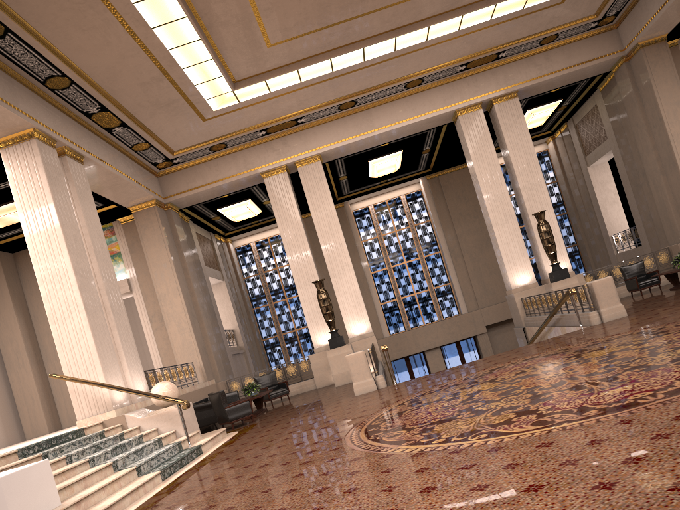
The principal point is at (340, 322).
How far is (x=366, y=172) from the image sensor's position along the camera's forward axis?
20.7 metres

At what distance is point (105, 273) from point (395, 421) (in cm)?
745

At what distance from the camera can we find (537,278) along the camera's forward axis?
77.0ft

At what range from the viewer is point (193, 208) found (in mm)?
18740

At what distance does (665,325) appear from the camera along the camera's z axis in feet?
27.2

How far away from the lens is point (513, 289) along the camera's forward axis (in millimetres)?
16274

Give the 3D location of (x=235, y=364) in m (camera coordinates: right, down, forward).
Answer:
(-3.56, 1.45, 19.90)

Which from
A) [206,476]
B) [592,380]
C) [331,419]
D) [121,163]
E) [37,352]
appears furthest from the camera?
[37,352]

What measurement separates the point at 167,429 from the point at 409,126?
1095cm

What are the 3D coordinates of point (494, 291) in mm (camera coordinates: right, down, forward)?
(6053, -1188, 22935)

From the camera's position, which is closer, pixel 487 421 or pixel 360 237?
pixel 487 421

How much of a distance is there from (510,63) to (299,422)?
1220 cm

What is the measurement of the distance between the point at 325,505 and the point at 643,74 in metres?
16.2

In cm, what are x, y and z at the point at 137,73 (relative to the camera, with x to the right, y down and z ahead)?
(-400, -490, 1153)

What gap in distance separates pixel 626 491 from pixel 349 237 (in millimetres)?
20941

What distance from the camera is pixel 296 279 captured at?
16690 mm

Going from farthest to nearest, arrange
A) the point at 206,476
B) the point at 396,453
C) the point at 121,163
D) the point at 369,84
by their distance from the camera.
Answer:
the point at 369,84 → the point at 121,163 → the point at 206,476 → the point at 396,453

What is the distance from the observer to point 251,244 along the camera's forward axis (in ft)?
79.5

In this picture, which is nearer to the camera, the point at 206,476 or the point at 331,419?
the point at 206,476

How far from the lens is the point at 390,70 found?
14884 mm

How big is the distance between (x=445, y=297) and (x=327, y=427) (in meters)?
16.4

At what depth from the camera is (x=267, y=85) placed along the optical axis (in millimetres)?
13678

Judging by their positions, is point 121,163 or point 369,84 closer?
point 121,163
